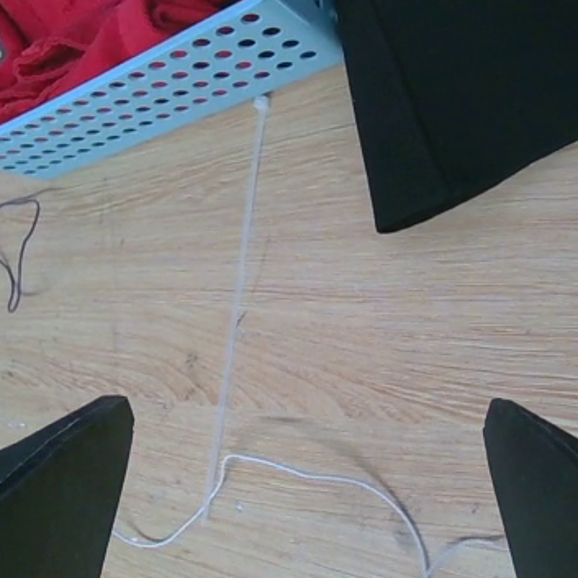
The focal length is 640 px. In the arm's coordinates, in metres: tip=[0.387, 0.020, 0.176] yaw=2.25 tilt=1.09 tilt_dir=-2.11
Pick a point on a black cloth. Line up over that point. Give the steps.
Black cloth: pixel (495, 53)
Where the gripper would land: (499, 399)
Gap right in the image ≈ 0.014 m
Gap up in the image ≈ 0.146 m
Image right, in the arm's axes = (cos(yaw), sin(yaw)) = (cos(2.25), sin(2.25)) = (-0.628, 0.778)
Image up, in the arm's axes = (-sin(yaw), cos(yaw)) = (-0.778, -0.628)
Move = gap right · image right + gap up · image up = 0.014 · (-0.628, 0.778) + 0.146 · (-0.778, -0.628) = (-0.122, -0.081) m
Goal = tip + move = (0.387, 0.020) + (-0.122, -0.081) = (0.265, -0.061) m
Length of the move = √((-0.122)² + (-0.081)²) = 0.146 m
Lined up before the move (within 0.02 m)? 0.146 ≥ 0.02, so no
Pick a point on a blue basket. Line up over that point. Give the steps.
Blue basket: pixel (274, 38)
Where the gripper would land: (499, 399)
Gap right in the image ≈ -0.082 m
Gap up in the image ≈ 0.170 m
Image right, in the arm's axes = (cos(yaw), sin(yaw)) = (cos(2.25), sin(2.25)) = (-0.628, 0.778)
Image up, in the arm's axes = (-sin(yaw), cos(yaw)) = (-0.778, -0.628)
Move = gap right · image right + gap up · image up = -0.082 · (-0.628, 0.778) + 0.170 · (-0.778, -0.628) = (-0.081, -0.171) m
Goal = tip + move = (0.387, 0.020) + (-0.081, -0.171) = (0.306, -0.151) m
Length of the move = √((-0.081)² + (-0.171)²) = 0.189 m
Lined up before the move (within 0.02 m)? 0.189 ≥ 0.02, so no
